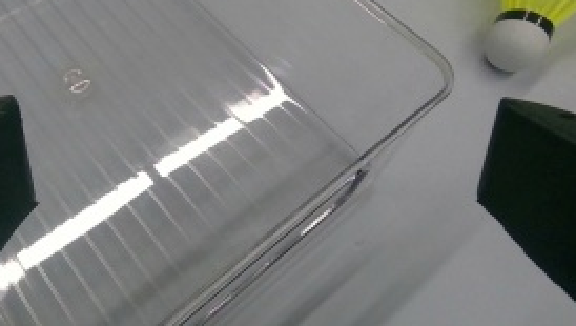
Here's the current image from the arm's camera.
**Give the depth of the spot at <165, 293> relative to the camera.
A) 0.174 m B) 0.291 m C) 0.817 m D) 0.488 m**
A

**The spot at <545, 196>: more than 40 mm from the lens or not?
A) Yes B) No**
A

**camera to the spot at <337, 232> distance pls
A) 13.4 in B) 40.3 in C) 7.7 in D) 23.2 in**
C

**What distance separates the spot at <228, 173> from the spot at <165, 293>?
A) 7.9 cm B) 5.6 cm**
B

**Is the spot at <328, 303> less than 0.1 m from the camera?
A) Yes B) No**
B

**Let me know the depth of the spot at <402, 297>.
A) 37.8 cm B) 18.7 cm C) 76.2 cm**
B

